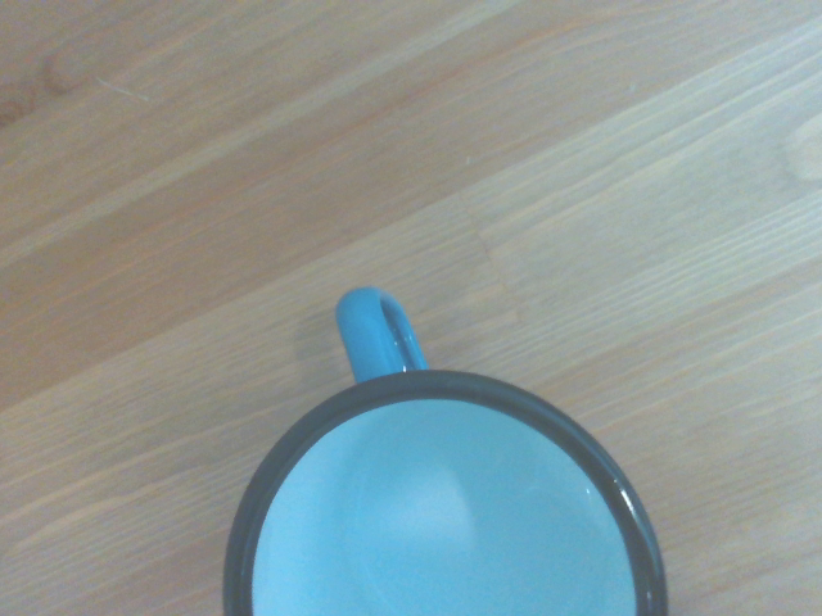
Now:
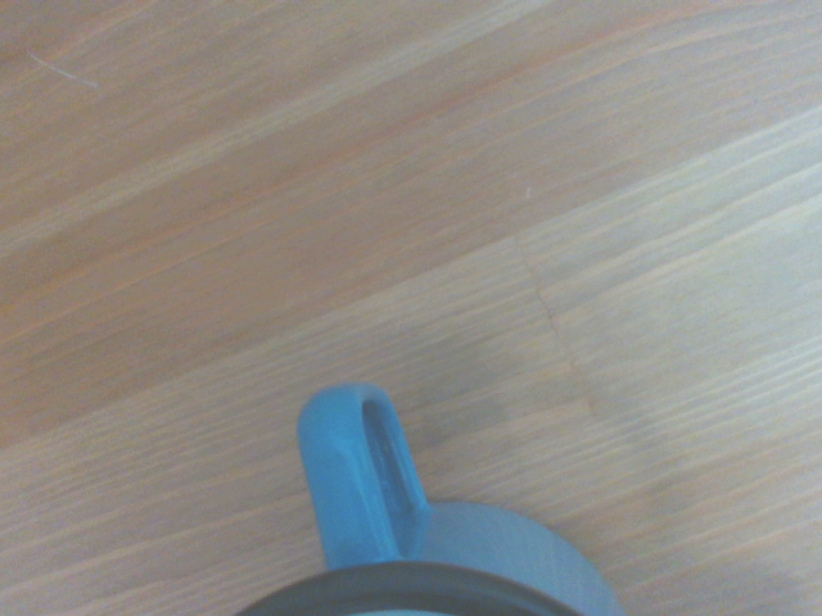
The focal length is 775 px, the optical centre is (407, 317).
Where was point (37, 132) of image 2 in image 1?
[105, 135]
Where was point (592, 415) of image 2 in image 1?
[520, 321]
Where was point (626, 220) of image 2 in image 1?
[540, 176]
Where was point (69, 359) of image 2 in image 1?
[130, 302]
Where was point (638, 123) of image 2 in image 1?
[547, 105]
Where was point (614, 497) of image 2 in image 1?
[538, 382]
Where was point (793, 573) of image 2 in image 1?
[674, 432]
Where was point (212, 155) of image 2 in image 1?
[234, 145]
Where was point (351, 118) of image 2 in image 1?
[336, 112]
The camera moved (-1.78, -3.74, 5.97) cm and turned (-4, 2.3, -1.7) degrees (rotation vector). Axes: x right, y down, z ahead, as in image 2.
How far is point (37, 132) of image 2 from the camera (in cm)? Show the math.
Same point in image 1: (105, 135)
Lens distortion: small
Corrected for the turn = (105, 135) rotated by (4, -2.3, 1.7) degrees = (69, 63)
Parallax in y = 63 - 132 = -69 px
Pixels from centre = 63 - 317 = -254 px
Depth = (focal length * move down - pixels from centre * move ahead) / parallax = (775 * (-3.74) - (-254) * 5.97) / (-69) = (-2898.5 - (-1516.38)) / (-69) = -1382.12 / (-69) = 20.0 cm
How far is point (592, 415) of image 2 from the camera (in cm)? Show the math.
Same point in image 1: (520, 321)
Lens distortion: small
Corrected for the turn = (520, 321) rotated by (4, -2.3, 1.7) degrees = (489, 270)
Parallax in y = 270 - 415 = -145 px
Pixels from centre = 270 - 317 = -47 px
Depth = (focal length * move down - pixels from centre * move ahead) / parallax = (775 * (-3.74) - (-47) * 5.97) / (-145) = (-2898.5 - (-280.59)) / (-145) = -2617.91 / (-145) = 18.1 cm
